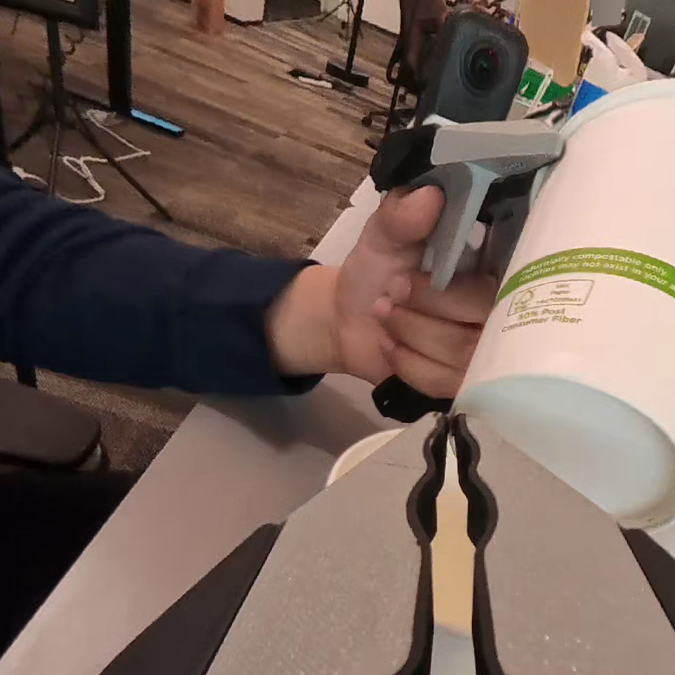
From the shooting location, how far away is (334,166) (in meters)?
3.642

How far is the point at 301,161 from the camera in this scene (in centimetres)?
354.8

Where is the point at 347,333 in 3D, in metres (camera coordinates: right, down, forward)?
(0.008, 0.001, 0.333)

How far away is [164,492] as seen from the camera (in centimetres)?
30.6

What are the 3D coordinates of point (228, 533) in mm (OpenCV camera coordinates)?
(-53, 98, 289)

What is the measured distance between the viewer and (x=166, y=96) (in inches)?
149.69

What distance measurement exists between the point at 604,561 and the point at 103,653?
0.721ft

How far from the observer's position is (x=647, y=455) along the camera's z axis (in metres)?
0.123

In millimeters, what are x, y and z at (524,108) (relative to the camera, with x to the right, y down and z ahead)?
(529, -606, 1700)

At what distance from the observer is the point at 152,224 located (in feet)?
7.988

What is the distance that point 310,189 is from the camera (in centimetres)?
322.5

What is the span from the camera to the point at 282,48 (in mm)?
5897

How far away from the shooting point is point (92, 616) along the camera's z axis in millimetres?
241
